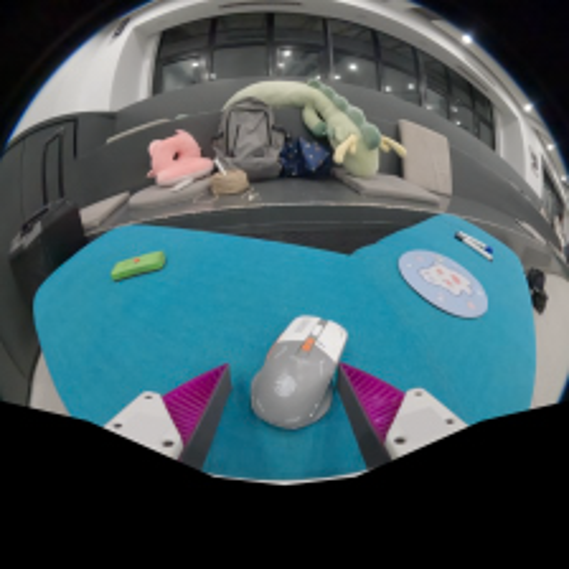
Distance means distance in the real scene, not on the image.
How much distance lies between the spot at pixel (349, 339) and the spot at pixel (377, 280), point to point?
Going straight from the spot at pixel (349, 339) to the spot at pixel (377, 280) covers 0.133 m.
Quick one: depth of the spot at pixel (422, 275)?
The picture puts the spot at pixel (422, 275) at a depth of 0.327 m.
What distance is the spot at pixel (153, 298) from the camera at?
In camera coordinates, the spot at pixel (153, 298) has a depth of 0.289 m.
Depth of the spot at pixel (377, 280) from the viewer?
The estimated depth of the spot at pixel (377, 280) from the camera is 0.327 m.
